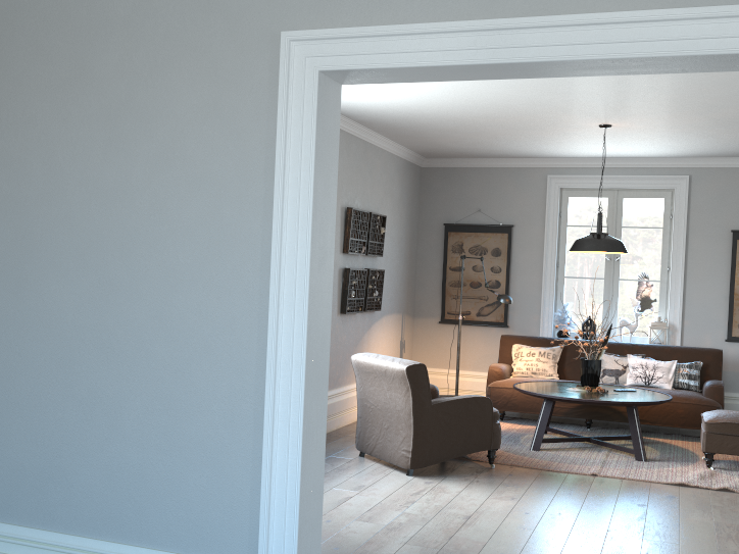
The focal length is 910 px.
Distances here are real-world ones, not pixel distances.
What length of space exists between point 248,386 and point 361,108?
15.1 feet

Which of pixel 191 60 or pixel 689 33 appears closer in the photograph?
pixel 689 33

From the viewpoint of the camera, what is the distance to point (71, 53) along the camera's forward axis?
11.1 feet

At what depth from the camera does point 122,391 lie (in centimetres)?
330

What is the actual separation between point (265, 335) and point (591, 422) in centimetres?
613

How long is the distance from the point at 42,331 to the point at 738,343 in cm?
777

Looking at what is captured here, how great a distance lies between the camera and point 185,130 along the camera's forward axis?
323 cm

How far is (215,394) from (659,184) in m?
7.47

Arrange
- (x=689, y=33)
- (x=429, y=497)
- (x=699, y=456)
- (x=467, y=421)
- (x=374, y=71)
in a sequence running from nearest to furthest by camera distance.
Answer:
1. (x=689, y=33)
2. (x=374, y=71)
3. (x=429, y=497)
4. (x=467, y=421)
5. (x=699, y=456)

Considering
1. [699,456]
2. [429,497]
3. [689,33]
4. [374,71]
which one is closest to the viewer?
[689,33]

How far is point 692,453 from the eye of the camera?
7.69 metres

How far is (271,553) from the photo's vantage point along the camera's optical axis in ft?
10.1

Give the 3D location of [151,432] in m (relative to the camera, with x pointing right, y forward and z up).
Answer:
(-0.79, 3.26, -0.57)

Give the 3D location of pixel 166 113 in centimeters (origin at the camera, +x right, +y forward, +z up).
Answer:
(-73, 326, 59)

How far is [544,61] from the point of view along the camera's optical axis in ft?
9.24

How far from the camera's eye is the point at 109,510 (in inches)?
131

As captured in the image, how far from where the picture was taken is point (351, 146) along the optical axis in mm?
8211

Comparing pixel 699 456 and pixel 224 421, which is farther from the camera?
pixel 699 456

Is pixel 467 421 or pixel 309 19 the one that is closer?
pixel 309 19

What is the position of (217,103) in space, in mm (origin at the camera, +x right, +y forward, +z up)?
(-537, 3191, 613)

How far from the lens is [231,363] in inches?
125

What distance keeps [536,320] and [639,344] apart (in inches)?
49.2

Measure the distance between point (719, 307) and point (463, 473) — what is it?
4273mm
